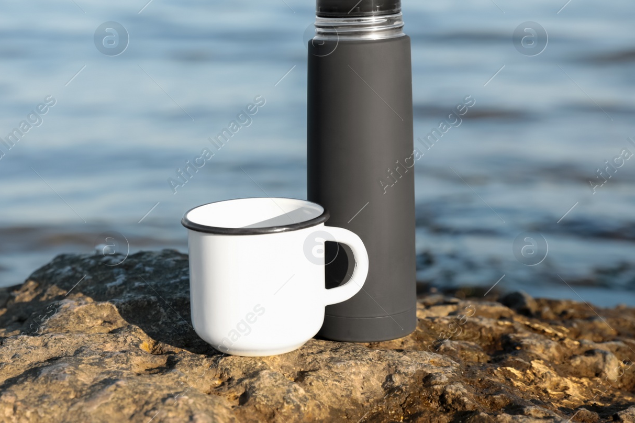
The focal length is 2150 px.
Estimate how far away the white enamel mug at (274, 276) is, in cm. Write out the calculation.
Edge pixels: (189, 274), (367, 274)
Real size: about 10.5 cm
Size in the image = 367 - 189 = 178 px
Distance from the camera = focal length * real size / size in the image = 2150 * 10.5 / 178 = 126.8 cm
